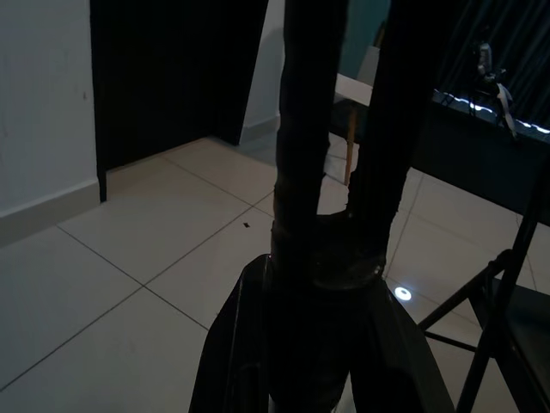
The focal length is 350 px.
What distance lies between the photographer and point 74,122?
940 millimetres

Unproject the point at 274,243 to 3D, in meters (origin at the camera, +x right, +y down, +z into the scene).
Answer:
(-0.001, 0.008, 0.069)

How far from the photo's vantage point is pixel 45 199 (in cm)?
94.8

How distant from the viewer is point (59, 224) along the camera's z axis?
3.319 ft

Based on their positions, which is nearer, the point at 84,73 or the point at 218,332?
the point at 218,332

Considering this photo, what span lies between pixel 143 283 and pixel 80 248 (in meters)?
0.214

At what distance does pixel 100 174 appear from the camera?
1059mm

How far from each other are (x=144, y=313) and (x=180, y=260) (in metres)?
0.193

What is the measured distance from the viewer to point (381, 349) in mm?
66

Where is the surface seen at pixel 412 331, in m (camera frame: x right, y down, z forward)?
(0.028, 0.027, 0.072)

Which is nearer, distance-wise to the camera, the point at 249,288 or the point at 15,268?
the point at 249,288

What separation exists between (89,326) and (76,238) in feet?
0.937

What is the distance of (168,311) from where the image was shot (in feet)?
2.932

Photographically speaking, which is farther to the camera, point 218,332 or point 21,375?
point 21,375

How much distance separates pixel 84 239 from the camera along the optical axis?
3.262ft

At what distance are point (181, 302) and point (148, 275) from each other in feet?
0.408

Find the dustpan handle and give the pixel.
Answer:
(314,129)

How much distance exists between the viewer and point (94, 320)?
0.832 metres
